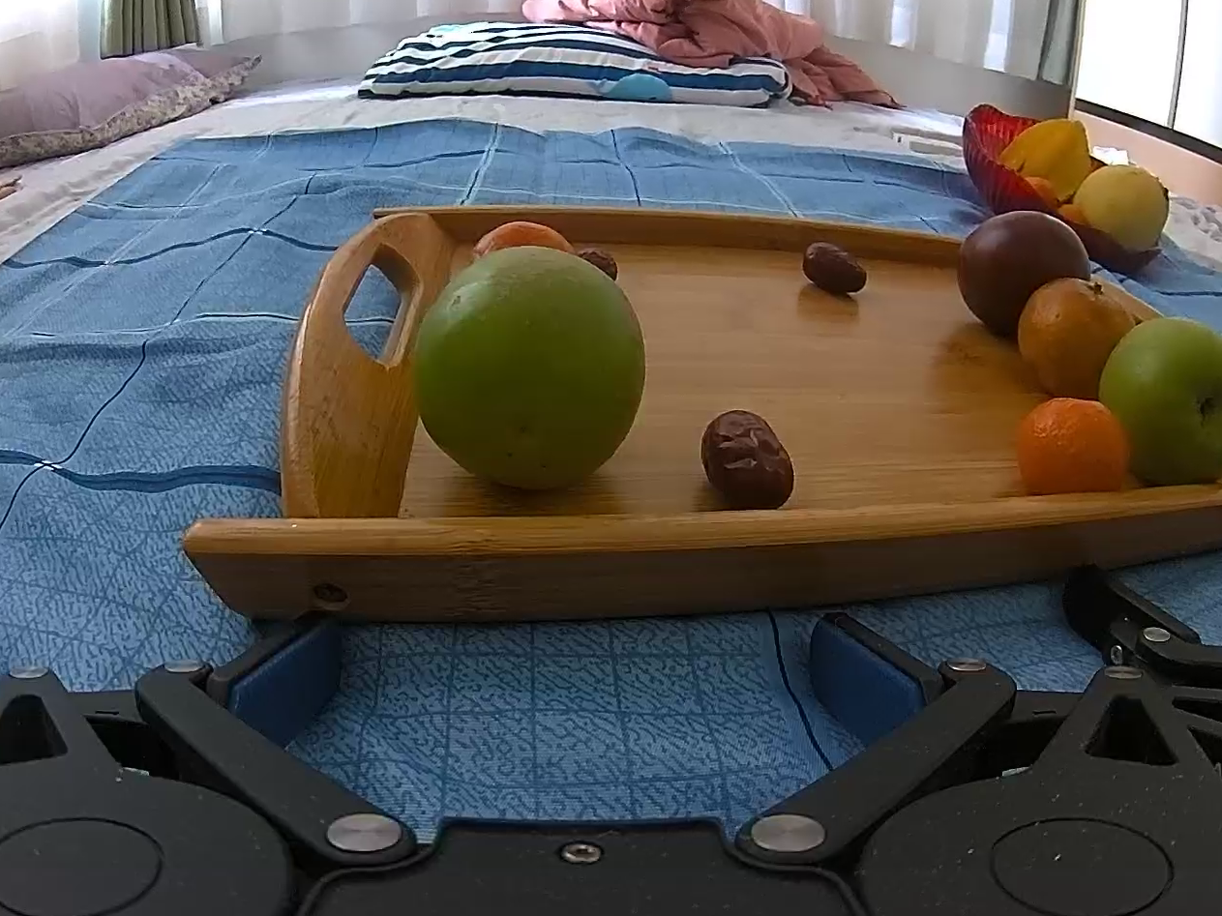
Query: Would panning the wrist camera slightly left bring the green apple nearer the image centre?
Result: no
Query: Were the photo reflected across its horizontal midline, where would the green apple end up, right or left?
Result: right
